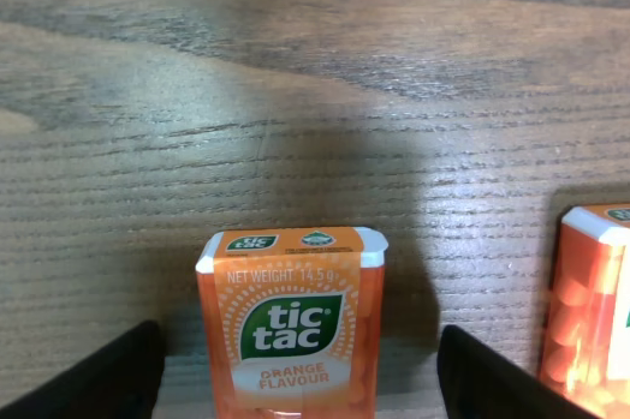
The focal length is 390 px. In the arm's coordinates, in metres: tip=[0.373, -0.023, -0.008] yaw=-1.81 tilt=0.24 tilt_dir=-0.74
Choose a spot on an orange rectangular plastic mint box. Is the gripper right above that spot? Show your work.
Orange rectangular plastic mint box: at (291, 323)
Going straight down, the gripper lands at: (293, 348)
Offset right in the image ≈ -0.001 m
Offset up in the image ≈ 0.015 m
Image right, in the arm's axes = (cos(yaw), sin(yaw)) = (cos(-1.81), sin(-1.81)) = (-0.237, -0.972)
Image up, in the arm's axes = (-sin(yaw), cos(yaw)) = (0.972, -0.237)
Move = offset right × image right + offset up × image up = -0.001 × (-0.237, -0.972) + 0.015 × (0.972, -0.237) = (0.015, -0.003) m
Target = tip + move = (0.373, -0.023) + (0.015, -0.003) = (0.388, -0.026) m
Distance to move = √(0.015² + (-0.003)²) = 0.015 m
Lined up (within 0.02 m)? 0.015 < 0.02, so yes
